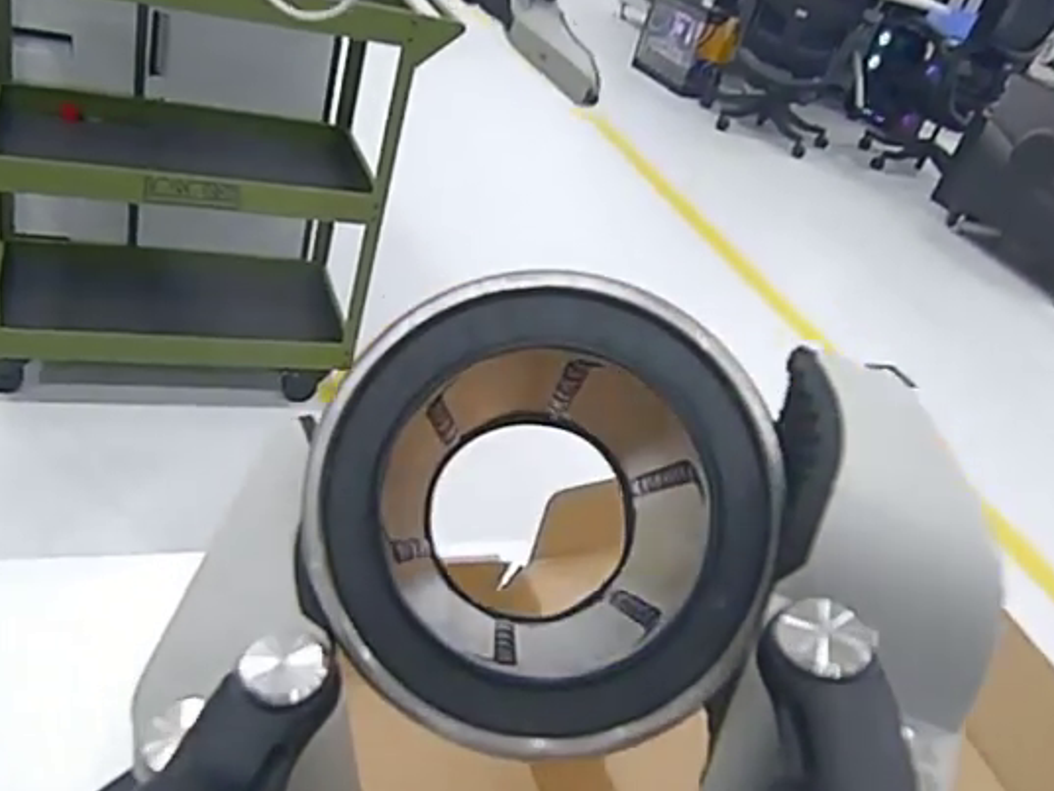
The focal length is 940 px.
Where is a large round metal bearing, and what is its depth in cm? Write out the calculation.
Location: (597, 360)
Opposite edges: (502, 754), (581, 277)
Size in pixels = sqrt((581 - 502)^2 + (754 - 277)^2) = 483 px
Real size: about 5.0 cm
Depth = focal length * real size / size in pixels = 940 * 5.0 / 483 = 9.7 cm
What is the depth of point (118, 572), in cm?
64.5
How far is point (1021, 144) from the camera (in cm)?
295.3
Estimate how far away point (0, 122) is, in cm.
144.7
